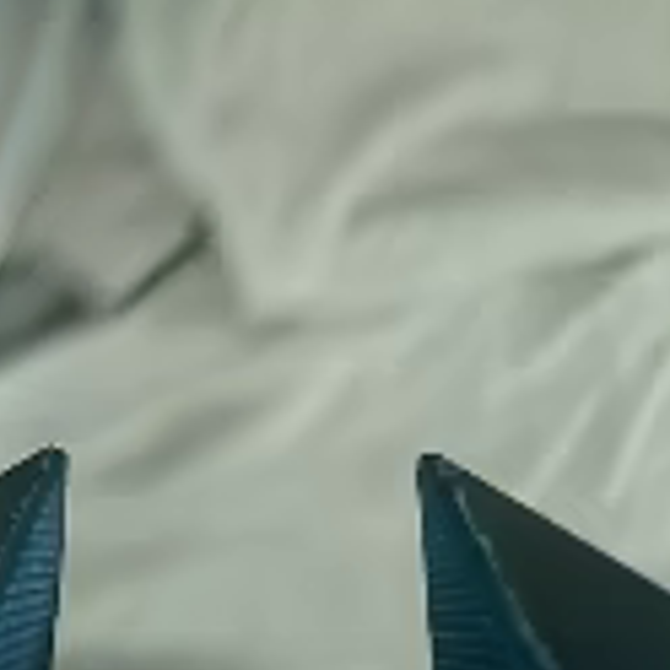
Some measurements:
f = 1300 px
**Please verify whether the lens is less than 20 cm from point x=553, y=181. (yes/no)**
No.

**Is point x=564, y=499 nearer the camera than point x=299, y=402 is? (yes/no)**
No.

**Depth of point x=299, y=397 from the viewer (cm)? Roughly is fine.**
28

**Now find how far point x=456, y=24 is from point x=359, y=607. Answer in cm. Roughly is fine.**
15

